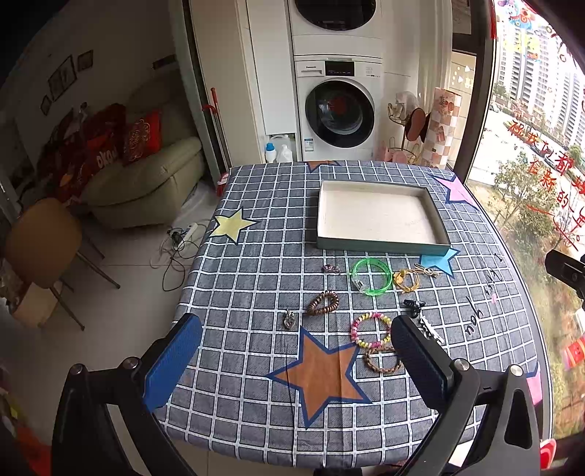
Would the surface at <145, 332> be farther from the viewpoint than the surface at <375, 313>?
Yes.
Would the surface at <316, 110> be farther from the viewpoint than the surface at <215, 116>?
Yes.
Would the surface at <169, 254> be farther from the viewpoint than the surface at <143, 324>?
Yes.
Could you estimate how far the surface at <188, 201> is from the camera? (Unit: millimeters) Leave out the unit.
1566
